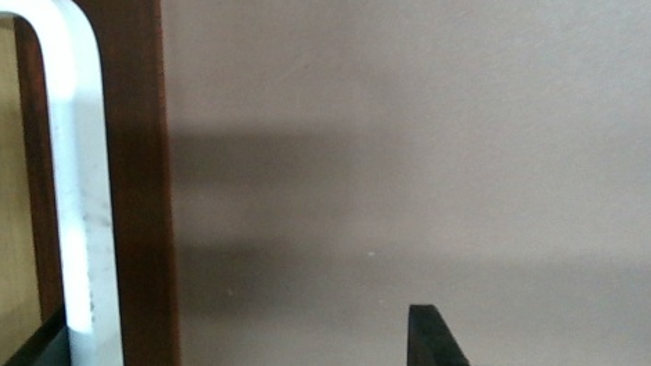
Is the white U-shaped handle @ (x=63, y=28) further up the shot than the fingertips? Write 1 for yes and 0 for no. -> 1
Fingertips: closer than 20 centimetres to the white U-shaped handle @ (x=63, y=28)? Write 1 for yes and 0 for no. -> 1
